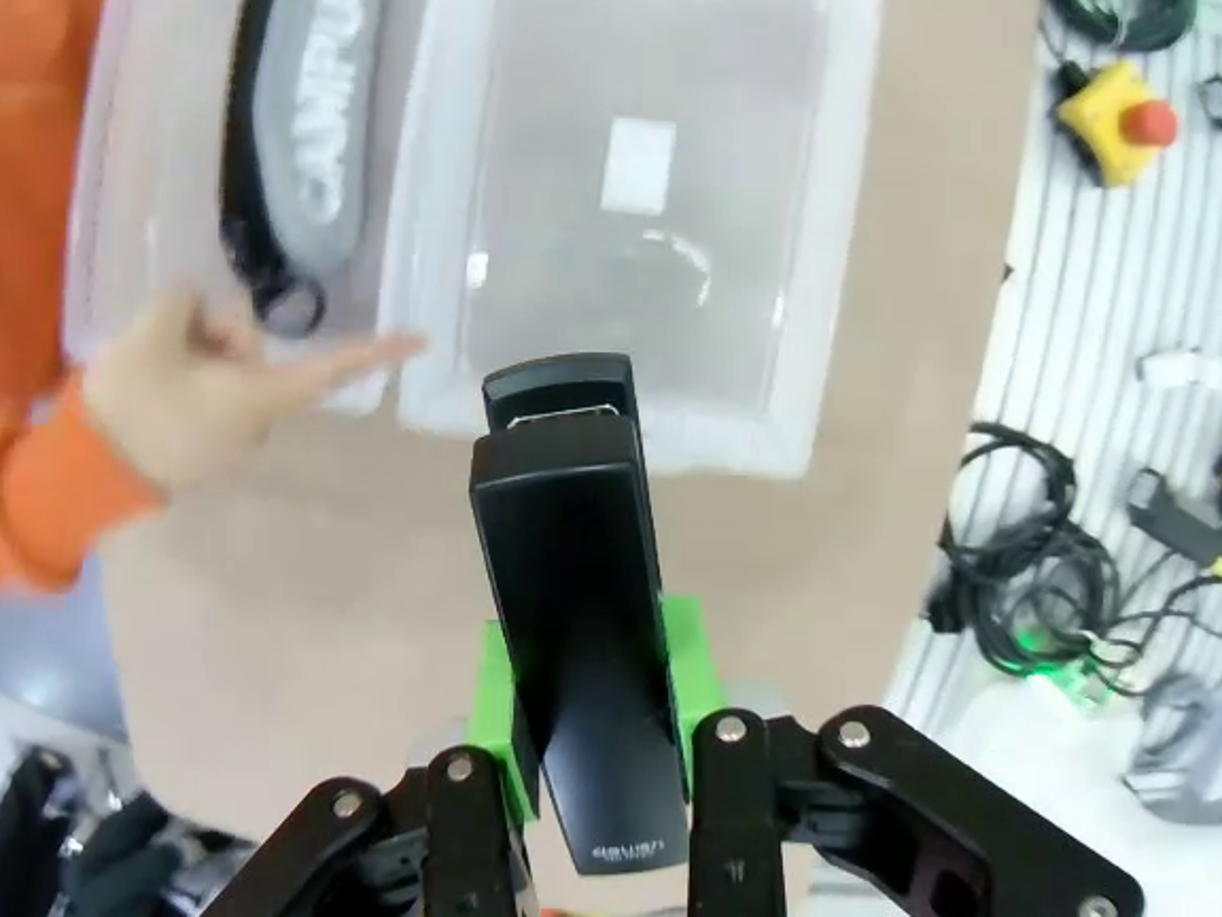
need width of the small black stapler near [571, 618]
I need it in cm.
2.6
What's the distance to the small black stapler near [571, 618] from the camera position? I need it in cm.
12.2
